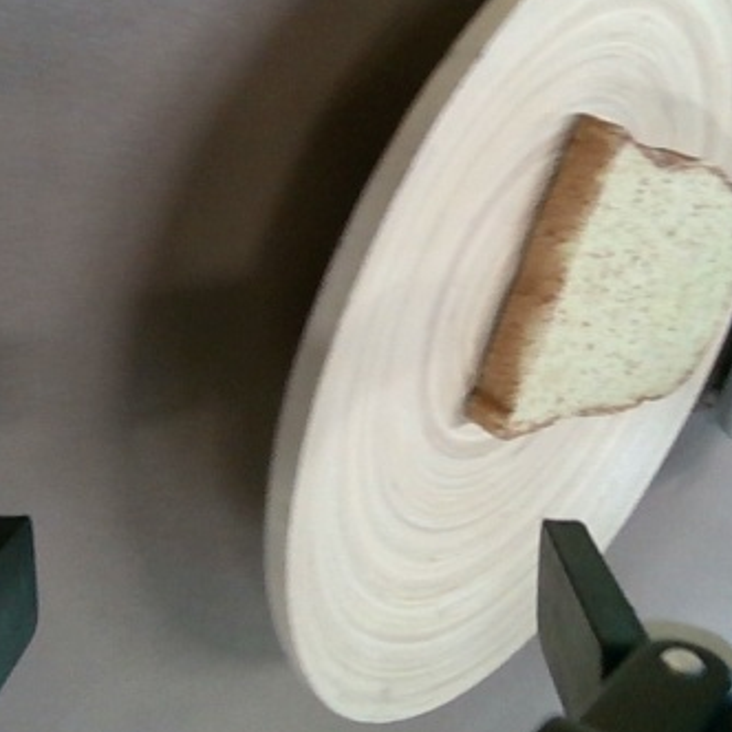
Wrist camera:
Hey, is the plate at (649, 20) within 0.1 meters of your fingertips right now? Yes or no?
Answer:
no
